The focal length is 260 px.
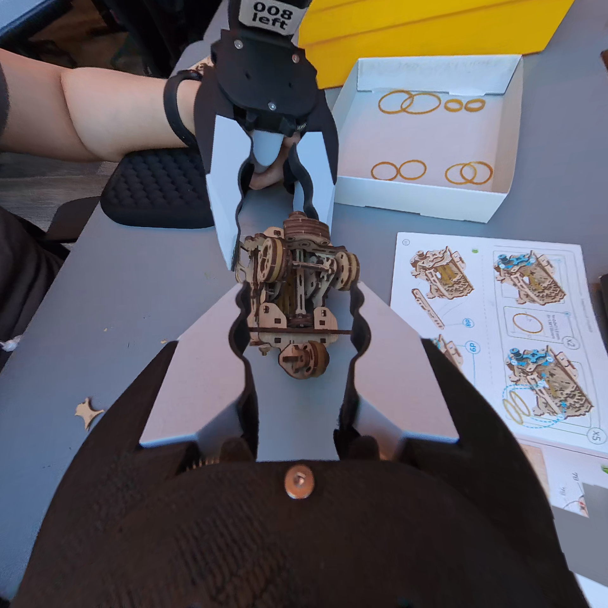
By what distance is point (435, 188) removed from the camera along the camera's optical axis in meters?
0.214

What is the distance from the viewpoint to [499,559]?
41 millimetres

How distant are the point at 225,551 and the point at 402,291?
0.681ft

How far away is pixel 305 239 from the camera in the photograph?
0.531ft

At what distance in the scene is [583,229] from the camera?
8.38 inches

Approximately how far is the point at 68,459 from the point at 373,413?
0.273m

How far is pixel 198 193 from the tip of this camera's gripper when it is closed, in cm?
20.3

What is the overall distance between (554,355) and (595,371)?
0.022 meters

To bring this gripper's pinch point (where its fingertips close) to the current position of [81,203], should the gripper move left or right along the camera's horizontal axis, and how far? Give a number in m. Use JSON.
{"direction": "left", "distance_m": 0.437}

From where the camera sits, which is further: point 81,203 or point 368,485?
point 81,203

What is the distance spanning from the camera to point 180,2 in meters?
0.705

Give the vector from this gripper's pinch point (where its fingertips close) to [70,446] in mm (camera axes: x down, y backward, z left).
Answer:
(132, -60, 193)

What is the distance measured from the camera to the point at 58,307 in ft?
0.898

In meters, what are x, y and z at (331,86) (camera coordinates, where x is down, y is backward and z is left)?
(-0.289, -0.339, -0.037)

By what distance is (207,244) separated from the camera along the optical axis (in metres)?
0.275

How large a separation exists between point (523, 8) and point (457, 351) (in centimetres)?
36.7

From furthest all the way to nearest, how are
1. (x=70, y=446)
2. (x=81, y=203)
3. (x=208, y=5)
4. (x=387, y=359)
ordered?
(x=208, y=5) → (x=81, y=203) → (x=70, y=446) → (x=387, y=359)

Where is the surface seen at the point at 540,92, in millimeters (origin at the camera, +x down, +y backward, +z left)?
(-230, -278, -258)

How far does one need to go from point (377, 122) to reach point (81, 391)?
419mm

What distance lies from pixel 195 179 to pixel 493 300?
319 mm

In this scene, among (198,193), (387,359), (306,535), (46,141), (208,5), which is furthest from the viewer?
(208,5)

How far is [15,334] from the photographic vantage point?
0.276 meters

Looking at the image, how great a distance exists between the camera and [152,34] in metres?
0.770

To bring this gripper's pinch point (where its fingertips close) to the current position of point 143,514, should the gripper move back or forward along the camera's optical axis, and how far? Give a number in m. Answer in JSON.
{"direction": "back", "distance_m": 0.107}

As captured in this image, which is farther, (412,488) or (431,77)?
(431,77)

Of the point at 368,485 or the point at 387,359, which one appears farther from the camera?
the point at 387,359

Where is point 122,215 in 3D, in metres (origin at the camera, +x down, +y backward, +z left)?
(-0.102, -0.294, 0.209)
